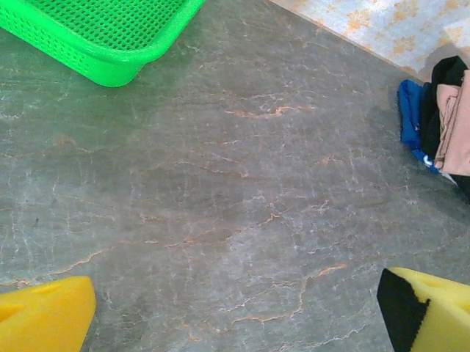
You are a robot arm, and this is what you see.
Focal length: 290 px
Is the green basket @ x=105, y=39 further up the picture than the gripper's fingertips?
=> Yes.
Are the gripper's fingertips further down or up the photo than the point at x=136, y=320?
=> Up.
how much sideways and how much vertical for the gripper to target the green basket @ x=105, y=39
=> Left 175 mm and up 70 mm.
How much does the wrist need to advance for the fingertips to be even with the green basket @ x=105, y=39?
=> 352 mm.
